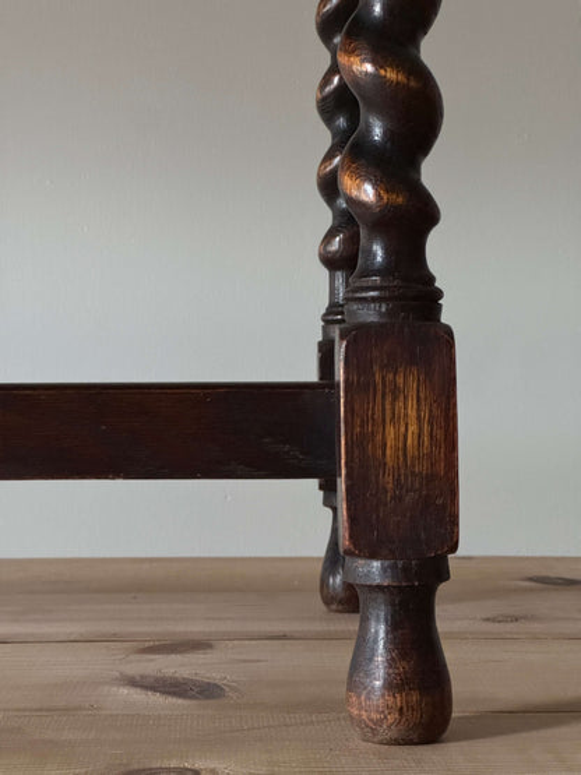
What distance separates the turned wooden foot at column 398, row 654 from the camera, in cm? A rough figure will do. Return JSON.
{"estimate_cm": 80}

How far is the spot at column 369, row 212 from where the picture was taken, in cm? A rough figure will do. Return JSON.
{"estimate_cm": 81}

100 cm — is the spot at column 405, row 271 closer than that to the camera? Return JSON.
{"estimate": true}

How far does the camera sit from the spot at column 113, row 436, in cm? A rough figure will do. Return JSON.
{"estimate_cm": 84}

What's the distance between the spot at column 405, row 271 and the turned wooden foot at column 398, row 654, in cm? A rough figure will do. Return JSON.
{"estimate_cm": 16}

